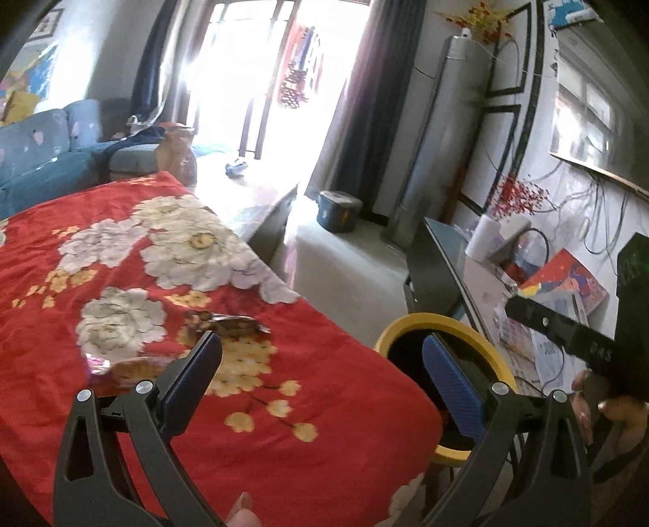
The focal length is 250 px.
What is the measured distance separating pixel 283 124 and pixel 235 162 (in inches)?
68.09

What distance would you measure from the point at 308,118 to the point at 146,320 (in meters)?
2.897

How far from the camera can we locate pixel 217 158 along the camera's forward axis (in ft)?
4.626

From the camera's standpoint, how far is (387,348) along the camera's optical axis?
33.2 cm

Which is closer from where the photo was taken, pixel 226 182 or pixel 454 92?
pixel 226 182

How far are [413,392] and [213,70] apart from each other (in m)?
2.966

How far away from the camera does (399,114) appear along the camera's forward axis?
1653 mm

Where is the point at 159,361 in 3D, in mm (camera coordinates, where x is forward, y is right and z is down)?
(159, -133, 77)

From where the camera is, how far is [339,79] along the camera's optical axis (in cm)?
212.9

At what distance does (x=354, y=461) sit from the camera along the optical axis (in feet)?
0.457

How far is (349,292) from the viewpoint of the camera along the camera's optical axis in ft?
4.255

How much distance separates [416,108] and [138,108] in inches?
103.13

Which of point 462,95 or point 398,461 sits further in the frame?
point 462,95

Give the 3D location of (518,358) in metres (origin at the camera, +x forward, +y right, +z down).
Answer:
(0.465, 0.509, 0.238)

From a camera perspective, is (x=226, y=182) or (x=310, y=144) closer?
(x=226, y=182)

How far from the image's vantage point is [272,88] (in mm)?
1943

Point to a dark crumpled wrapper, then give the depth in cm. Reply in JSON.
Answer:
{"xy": [227, 322], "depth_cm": 21.0}

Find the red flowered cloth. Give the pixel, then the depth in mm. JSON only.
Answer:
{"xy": [284, 446], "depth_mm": 142}

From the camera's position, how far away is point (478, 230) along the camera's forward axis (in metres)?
0.911
